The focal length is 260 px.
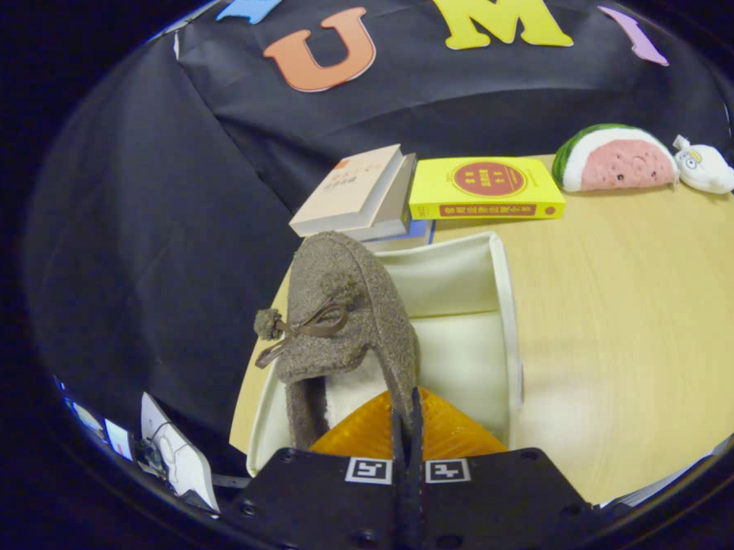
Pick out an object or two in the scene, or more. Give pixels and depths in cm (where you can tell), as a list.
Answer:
- light wooden table (648, 300)
- watermelon-slice plush (613, 160): 26.9 cm
- yellow book (487, 187): 40.8 cm
- brown fuzzy shoe (344, 316)
- small white plush toy (706, 169)
- open white storage box (500, 300): 16.1 cm

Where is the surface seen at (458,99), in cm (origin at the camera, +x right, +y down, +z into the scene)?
(21.5, -54.8, 52.9)

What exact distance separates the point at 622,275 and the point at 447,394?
315 mm

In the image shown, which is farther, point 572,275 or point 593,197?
point 593,197

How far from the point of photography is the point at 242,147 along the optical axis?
2.523ft

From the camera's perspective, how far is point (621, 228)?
289 mm

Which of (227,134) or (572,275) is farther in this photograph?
(227,134)

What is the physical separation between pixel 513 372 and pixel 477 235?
12.5cm

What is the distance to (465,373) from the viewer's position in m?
0.269

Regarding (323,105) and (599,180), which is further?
(323,105)

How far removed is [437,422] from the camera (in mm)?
98

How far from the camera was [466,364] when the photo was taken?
27.6 cm

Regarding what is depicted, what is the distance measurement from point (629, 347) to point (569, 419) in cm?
12.7

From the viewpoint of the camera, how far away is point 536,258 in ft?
1.124

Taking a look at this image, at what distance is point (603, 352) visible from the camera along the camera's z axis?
203 millimetres

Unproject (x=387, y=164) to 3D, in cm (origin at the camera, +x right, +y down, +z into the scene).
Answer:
(3.4, -26.3, 50.5)

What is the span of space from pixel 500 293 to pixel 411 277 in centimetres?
10.8

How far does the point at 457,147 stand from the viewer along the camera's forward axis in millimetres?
655
